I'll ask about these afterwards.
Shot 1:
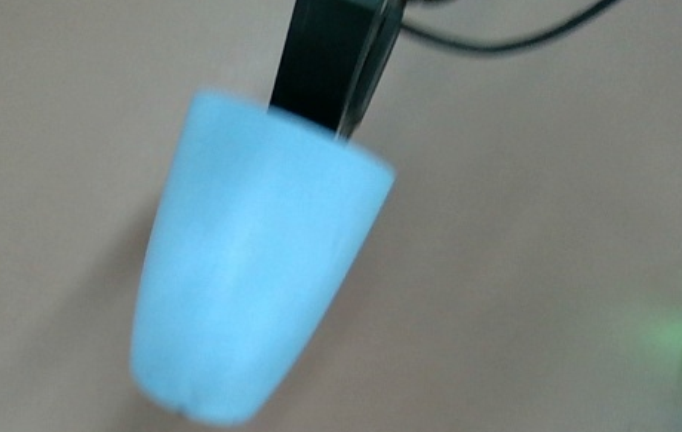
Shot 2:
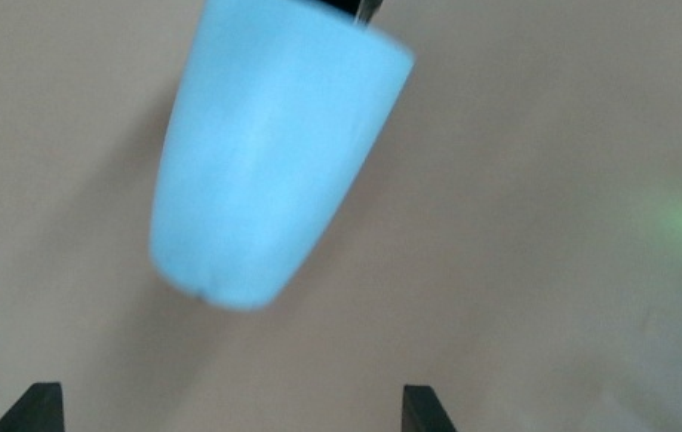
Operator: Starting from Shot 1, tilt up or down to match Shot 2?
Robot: Down.
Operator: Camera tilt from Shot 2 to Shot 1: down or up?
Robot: Up.
